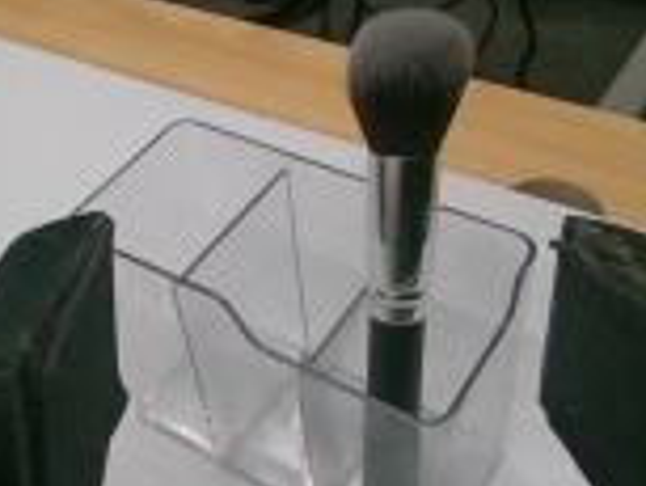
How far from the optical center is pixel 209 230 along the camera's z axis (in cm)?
32.6

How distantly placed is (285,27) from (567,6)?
1.801 feet

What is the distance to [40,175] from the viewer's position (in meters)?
0.452

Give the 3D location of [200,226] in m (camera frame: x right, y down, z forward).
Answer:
(-0.044, -0.006, 0.323)

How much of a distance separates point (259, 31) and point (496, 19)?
1323mm

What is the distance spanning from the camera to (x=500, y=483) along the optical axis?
318 mm

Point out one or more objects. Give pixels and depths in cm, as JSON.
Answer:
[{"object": "makeup brush", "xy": [403, 268], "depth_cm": 26.1}, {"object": "organizer", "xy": [327, 374], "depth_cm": 26.9}]

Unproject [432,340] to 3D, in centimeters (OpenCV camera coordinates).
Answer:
(3.5, 3.2, 30.3)

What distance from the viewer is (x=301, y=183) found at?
11.49 inches

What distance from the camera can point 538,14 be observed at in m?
1.810

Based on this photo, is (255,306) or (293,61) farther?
(293,61)

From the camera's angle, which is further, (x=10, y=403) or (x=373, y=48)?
(x=373, y=48)

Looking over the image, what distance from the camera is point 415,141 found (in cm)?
24.3

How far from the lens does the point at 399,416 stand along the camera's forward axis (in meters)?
0.237

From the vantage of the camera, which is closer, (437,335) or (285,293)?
(437,335)

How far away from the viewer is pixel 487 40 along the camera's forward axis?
175.5 cm

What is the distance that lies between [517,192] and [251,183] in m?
0.164

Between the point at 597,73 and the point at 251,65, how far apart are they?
125.2cm
